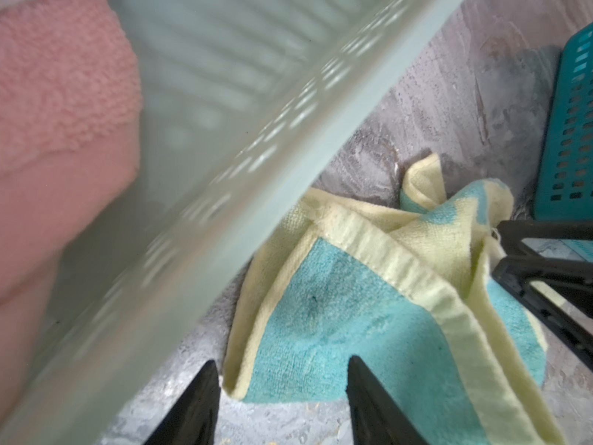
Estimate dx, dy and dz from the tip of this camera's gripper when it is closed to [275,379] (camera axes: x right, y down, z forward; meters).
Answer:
(-0.004, 0.018, 0.026)

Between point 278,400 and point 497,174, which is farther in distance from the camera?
point 497,174

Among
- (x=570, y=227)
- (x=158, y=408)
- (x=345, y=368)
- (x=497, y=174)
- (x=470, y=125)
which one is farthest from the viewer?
(x=497, y=174)

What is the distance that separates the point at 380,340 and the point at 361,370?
2.10 inches

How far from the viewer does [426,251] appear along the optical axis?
0.142 meters

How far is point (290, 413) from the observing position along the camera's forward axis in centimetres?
13.9

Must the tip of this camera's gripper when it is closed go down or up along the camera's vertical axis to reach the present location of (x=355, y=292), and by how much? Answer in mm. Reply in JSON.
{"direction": "up", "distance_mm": 21}

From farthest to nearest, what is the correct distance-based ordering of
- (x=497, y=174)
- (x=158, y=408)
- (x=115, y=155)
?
1. (x=497, y=174)
2. (x=158, y=408)
3. (x=115, y=155)

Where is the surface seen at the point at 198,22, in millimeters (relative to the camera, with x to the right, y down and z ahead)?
(-44, -83, 110)

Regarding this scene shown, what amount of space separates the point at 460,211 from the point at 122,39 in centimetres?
17.8

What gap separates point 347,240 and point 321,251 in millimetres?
14

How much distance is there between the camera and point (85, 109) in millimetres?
70

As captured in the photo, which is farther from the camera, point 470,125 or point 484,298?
point 470,125

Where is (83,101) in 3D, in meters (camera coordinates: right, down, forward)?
(-0.062, -0.033, 0.070)

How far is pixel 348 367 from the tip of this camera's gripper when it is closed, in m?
0.025

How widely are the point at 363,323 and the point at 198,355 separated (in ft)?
0.266

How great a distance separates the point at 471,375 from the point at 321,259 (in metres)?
0.087

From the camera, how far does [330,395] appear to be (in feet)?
0.420

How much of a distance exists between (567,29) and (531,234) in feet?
0.945

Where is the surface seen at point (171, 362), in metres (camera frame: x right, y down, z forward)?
(-0.057, 0.059, 0.108)

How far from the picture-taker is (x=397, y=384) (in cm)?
13.7

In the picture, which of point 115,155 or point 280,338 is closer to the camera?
point 115,155

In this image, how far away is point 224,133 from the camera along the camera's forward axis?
0.383ft

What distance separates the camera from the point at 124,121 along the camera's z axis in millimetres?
79

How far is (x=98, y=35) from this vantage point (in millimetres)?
75

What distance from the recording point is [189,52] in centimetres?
10.9

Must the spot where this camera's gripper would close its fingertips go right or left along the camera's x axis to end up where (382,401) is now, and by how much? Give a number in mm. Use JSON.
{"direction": "right", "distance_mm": 30}
